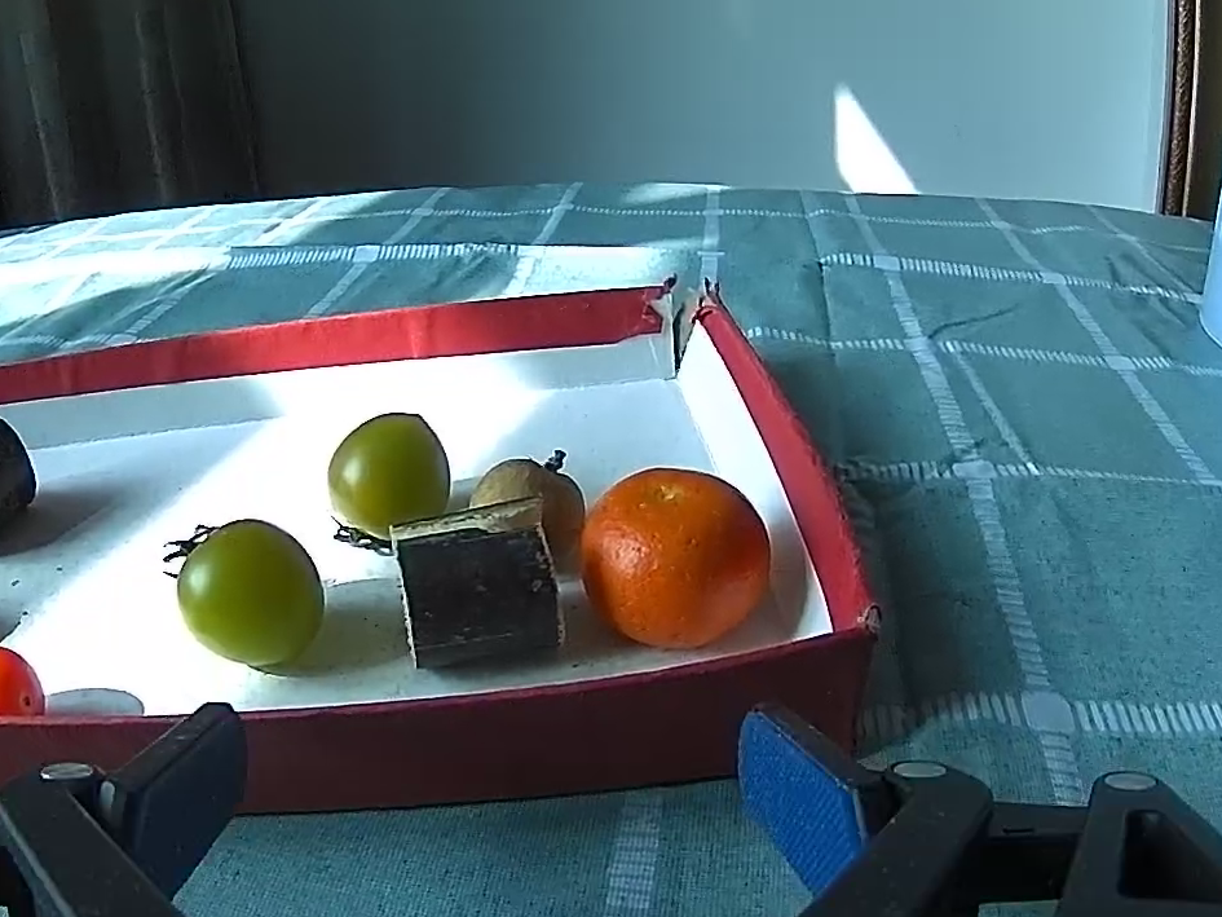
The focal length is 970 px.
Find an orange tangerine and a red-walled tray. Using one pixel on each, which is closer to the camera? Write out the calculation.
Orange tangerine: at (676, 556), depth ≈ 20.7 cm
Red-walled tray: at (272, 753), depth ≈ 17.1 cm
Compare the depths: 17.1 < 20.7
Closer: red-walled tray
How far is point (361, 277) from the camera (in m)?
0.487
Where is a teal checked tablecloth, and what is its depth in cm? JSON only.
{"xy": [1152, 607], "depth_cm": 21.1}
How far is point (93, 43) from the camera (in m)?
1.129
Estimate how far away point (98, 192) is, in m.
1.169
